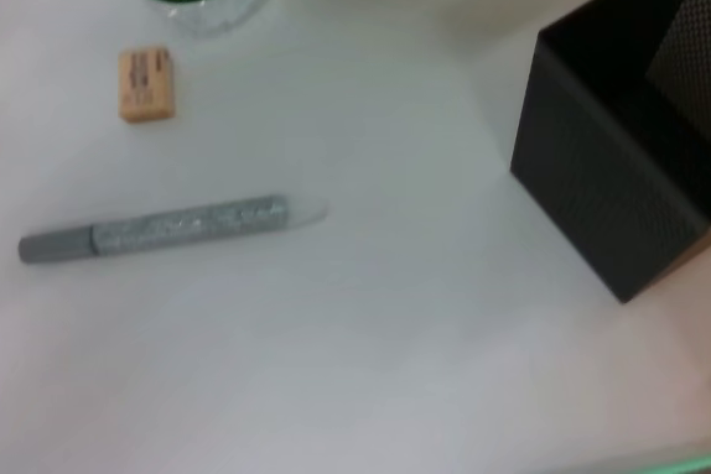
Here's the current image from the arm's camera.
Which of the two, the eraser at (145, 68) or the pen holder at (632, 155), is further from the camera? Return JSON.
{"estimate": "eraser"}

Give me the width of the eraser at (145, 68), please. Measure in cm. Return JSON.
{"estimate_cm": 2.4}

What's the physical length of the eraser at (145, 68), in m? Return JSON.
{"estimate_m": 0.034}

